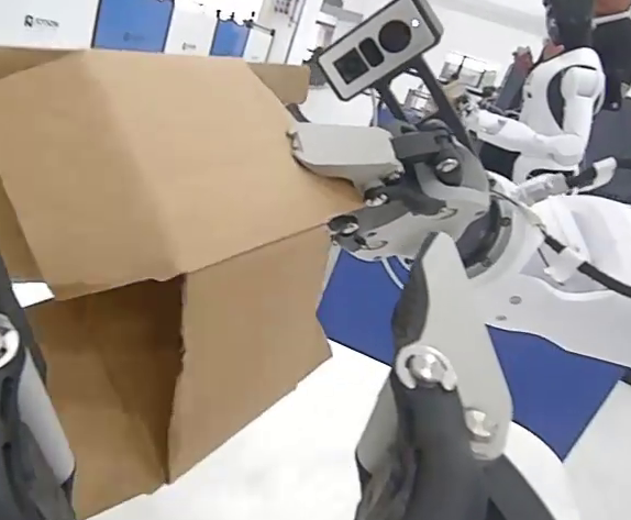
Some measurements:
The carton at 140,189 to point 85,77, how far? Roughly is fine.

4 cm

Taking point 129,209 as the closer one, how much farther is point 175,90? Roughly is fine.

3 cm

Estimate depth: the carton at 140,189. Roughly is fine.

14 cm

